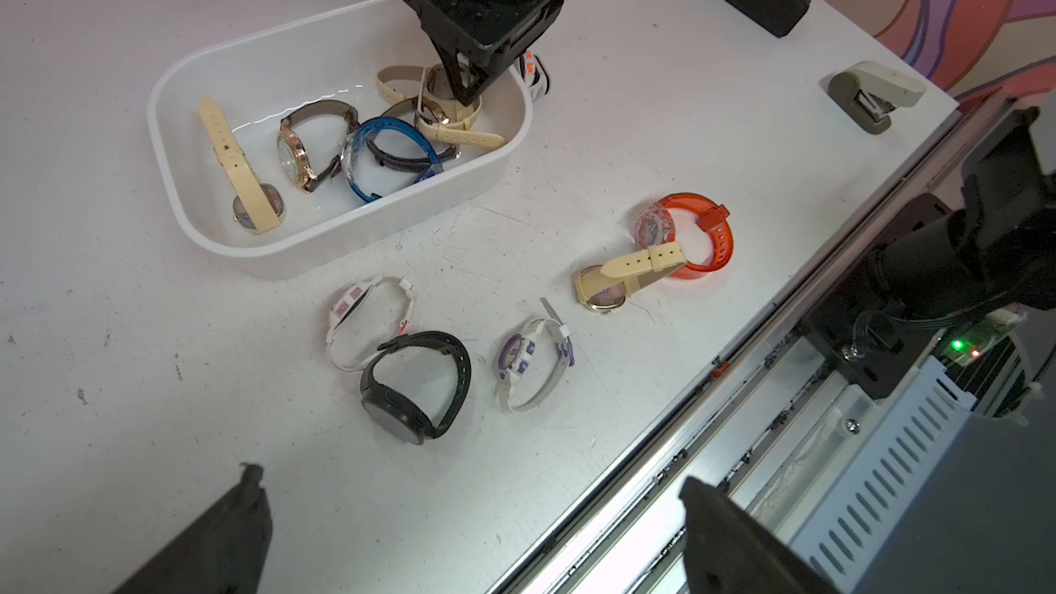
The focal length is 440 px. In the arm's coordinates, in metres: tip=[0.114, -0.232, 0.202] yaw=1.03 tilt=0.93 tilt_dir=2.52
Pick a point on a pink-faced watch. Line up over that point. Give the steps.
Pink-faced watch: pixel (367, 319)
Going straight down, the gripper lands at: (435, 497)
Gap right in the image: about -0.051 m
Gap up in the image: about 0.106 m
Image right, in the arm's axes = (cos(yaw), sin(yaw)) = (cos(1.03), sin(1.03)) = (0.515, 0.857)
Image up, in the arm's axes = (-sin(yaw), cos(yaw)) = (-0.857, 0.515)
Move = gap right * image right + gap up * image up = -0.051 * (0.515, 0.857) + 0.106 * (-0.857, 0.515) = (-0.117, 0.011) m
Target = tip + move = (0.114, -0.232) + (-0.117, 0.011) = (-0.003, -0.221) m
Length of the move = sqrt((-0.117)^2 + 0.011^2) = 0.118 m
Lined up already (within 0.02 m)? 0.118 >= 0.02, so no
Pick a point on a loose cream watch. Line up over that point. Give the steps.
Loose cream watch: pixel (621, 277)
Going straight down, the gripper lands at: (435, 497)
Gap right in the image: about 0.115 m
Gap up in the image: about 0.121 m
Image right, in the arm's axes = (cos(yaw), sin(yaw)) = (cos(1.03), sin(1.03)) = (0.515, 0.857)
Image up, in the arm's axes = (-sin(yaw), cos(yaw)) = (-0.857, 0.515)
Move = gap right * image right + gap up * image up = 0.115 * (0.515, 0.857) + 0.121 * (-0.857, 0.515) = (-0.044, 0.161) m
Target = tip + move = (0.114, -0.232) + (-0.044, 0.161) = (0.070, -0.071) m
Length of the move = sqrt((-0.044)^2 + 0.161^2) = 0.167 m
Lined up already (within 0.02 m)? 0.167 >= 0.02, so no
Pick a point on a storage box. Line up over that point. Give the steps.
Storage box: pixel (341, 238)
Going straight down, the gripper lands at: (435, 497)
Gap right in the image: about -0.066 m
Gap up in the image: about 0.142 m
Image right, in the arm's axes = (cos(yaw), sin(yaw)) = (cos(1.03), sin(1.03)) = (0.515, 0.857)
Image up, in the arm's axes = (-sin(yaw), cos(yaw)) = (-0.857, 0.515)
Move = gap right * image right + gap up * image up = -0.066 * (0.515, 0.857) + 0.142 * (-0.857, 0.515) = (-0.156, 0.017) m
Target = tip + move = (0.114, -0.232) + (-0.156, 0.017) = (-0.042, -0.215) m
Length of the move = sqrt((-0.156)^2 + 0.017^2) = 0.157 m
Lined up already (within 0.02 m)? 0.157 >= 0.02, so no
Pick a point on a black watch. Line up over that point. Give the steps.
Black watch: pixel (416, 384)
Going straight down, the gripper lands at: (435, 497)
Gap right in the image: about -0.014 m
Gap up in the image: about 0.065 m
Image right, in the arm's axes = (cos(yaw), sin(yaw)) = (cos(1.03), sin(1.03)) = (0.515, 0.857)
Image up, in the arm's axes = (-sin(yaw), cos(yaw)) = (-0.857, 0.515)
Move = gap right * image right + gap up * image up = -0.014 * (0.515, 0.857) + 0.065 * (-0.857, 0.515) = (-0.063, 0.021) m
Target = tip + move = (0.114, -0.232) + (-0.063, 0.021) = (0.051, -0.211) m
Length of the move = sqrt((-0.063)^2 + 0.021^2) = 0.066 m
Lined up already (within 0.02 m)? 0.066 >= 0.02, so no
